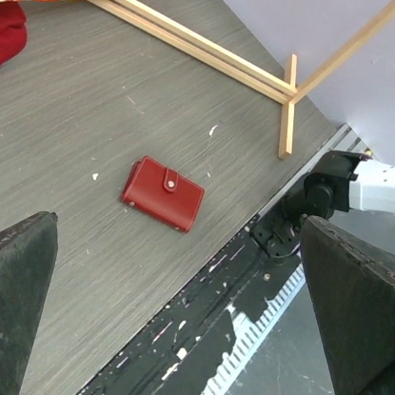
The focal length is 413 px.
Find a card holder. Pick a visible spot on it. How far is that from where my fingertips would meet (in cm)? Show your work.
Where the fingertips would meet: pixel (177, 218), depth ≈ 14.9 cm
Card holder: pixel (164, 194), depth ≈ 57.3 cm
Ahead = object depth - fingertip depth = 57.3 - 14.9 = 42.4 cm
Right of the fingertips ≈ -2.6 cm
Down from the fingertips ≈ 1.7 cm
Straight-line distance = √(ahead² + right² + down²) = √(42.4² + (-2.6)² + 1.7²) = 42.5 cm
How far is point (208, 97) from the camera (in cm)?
73.6
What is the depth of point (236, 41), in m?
0.853
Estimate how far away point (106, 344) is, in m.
0.476
